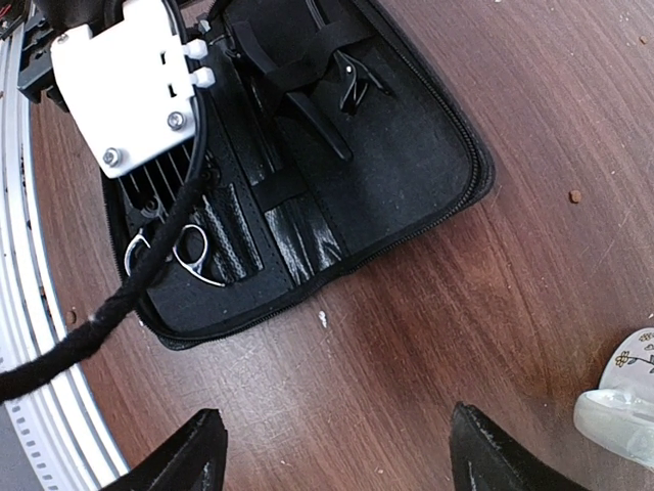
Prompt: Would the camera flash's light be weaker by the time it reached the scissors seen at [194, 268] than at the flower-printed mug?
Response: yes

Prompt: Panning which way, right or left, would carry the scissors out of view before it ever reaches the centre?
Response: right

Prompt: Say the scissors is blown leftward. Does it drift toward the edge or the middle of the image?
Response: the edge

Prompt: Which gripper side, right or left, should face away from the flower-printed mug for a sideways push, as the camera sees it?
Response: left

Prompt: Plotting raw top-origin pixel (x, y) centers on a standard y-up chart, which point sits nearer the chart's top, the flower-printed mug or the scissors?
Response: the flower-printed mug

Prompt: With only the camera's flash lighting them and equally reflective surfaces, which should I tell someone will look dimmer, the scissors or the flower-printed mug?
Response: the scissors

